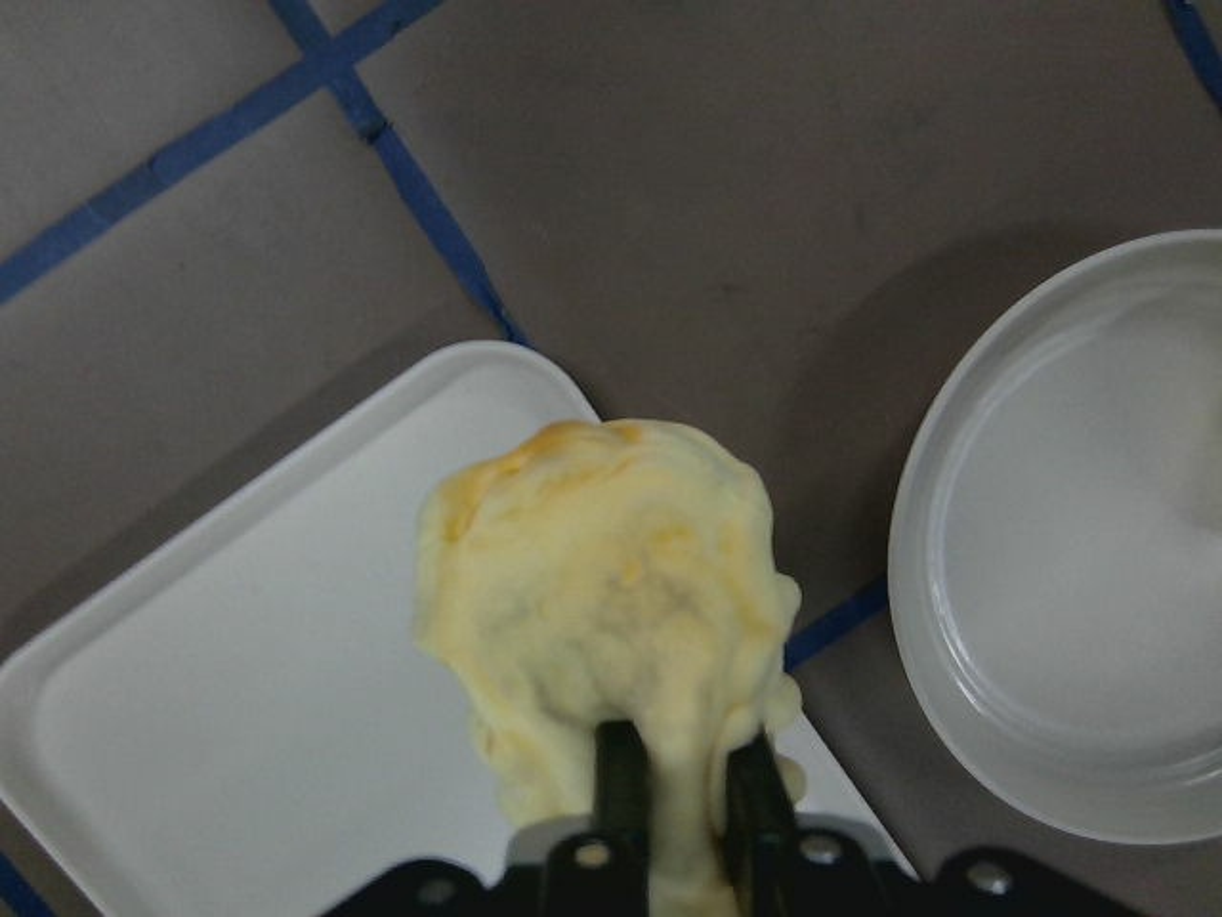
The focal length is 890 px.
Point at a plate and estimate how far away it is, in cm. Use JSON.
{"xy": [1054, 553], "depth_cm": 29.6}
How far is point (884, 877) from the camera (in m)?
0.112
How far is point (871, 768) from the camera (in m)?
0.306
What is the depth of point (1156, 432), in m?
0.293
